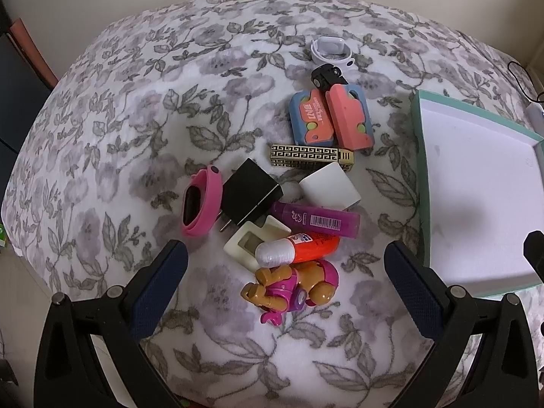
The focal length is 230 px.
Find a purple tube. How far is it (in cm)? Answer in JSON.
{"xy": [318, 220], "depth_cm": 18.1}
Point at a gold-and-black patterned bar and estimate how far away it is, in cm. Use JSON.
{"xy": [309, 154], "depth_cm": 21.9}
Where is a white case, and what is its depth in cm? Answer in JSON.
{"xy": [331, 52], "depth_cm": 30.1}
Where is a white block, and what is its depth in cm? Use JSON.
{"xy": [331, 189], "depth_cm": 19.8}
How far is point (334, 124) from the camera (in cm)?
22.7
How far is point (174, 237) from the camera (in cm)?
21.2
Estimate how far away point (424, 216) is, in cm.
18.7
